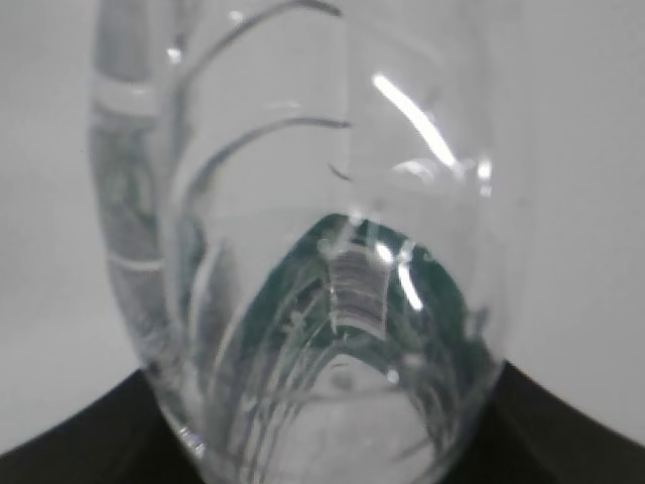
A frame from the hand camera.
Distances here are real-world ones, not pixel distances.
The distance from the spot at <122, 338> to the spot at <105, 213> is 3.7 inches.
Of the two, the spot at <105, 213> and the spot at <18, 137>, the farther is the spot at <105, 213>.
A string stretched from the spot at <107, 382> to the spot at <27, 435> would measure 2.4 inches.
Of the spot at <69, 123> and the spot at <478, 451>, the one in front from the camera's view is the spot at <478, 451>.
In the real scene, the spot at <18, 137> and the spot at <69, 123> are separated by 1.2 inches, point to point.
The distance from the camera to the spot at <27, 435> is 10.6 inches.
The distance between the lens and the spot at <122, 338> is 13.1 inches.
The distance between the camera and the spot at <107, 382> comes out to 12.9 inches.
